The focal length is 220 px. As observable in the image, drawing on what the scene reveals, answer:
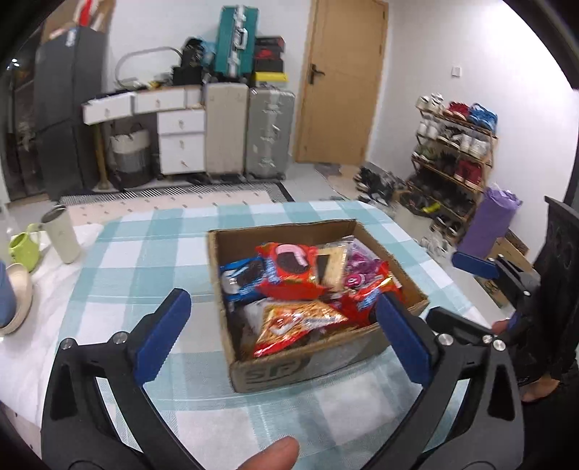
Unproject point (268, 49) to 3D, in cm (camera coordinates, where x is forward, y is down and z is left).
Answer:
(160.8, -166.5, 13.7)

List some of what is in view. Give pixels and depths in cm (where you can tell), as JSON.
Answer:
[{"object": "green-and-white checked tablecloth", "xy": [145, 253], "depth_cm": 41.6}, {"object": "orange noodle-snack bag", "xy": [297, 324], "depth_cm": 19.1}, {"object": "beige tumbler", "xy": [62, 235]}, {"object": "blue Oreo pack", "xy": [241, 277], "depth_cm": 25.8}, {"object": "bowl", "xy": [20, 299]}, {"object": "red Oreo pack", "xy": [290, 268], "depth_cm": 23.4}]

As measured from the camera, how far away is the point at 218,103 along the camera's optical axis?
5.111 ft

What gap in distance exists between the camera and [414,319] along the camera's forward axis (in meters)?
0.079

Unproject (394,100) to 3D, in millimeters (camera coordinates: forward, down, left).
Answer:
(2552, -1818, -1615)

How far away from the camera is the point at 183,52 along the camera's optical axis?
4.248ft

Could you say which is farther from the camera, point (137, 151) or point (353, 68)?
point (353, 68)

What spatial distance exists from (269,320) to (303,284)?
53mm

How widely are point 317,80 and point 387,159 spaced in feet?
4.968

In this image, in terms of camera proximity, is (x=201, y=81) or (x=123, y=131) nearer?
(x=201, y=81)

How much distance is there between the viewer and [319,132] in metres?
2.856

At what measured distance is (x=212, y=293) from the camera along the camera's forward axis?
1.205 feet

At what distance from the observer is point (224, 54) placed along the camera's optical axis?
1.374 m

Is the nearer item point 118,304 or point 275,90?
point 118,304

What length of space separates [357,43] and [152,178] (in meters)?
3.186

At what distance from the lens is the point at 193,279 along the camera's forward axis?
0.386m

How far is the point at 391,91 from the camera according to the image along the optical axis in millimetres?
2585

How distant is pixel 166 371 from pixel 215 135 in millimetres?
1818
